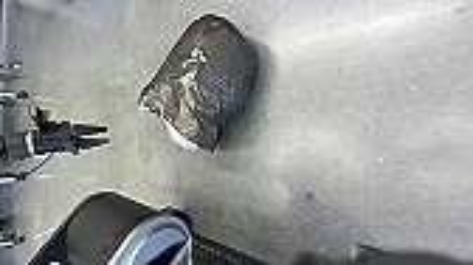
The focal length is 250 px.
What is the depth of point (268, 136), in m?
0.688
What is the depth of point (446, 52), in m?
0.478
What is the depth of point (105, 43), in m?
1.280
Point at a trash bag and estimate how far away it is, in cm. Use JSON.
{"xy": [212, 85], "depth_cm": 61.0}
